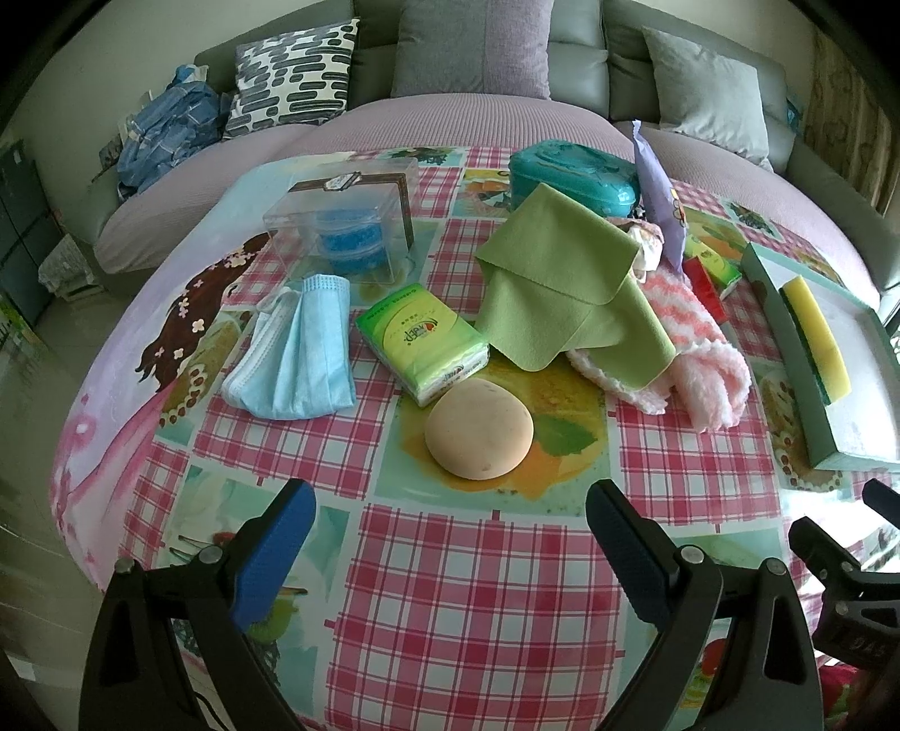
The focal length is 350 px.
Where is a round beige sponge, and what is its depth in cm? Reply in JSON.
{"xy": [478, 429], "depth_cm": 15.6}
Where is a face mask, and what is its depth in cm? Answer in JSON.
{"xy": [298, 349], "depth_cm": 17.4}
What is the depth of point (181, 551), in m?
0.134
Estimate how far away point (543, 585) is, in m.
0.127
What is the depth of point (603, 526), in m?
0.093
